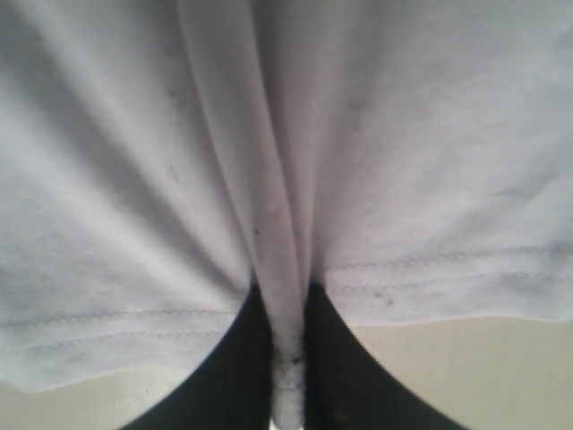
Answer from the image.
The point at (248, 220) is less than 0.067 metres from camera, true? No
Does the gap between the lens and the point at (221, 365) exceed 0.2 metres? No
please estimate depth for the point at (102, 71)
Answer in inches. ~3.7 inches
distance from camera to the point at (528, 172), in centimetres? ~10.9 centimetres
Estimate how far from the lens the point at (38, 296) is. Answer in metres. ~0.117 metres
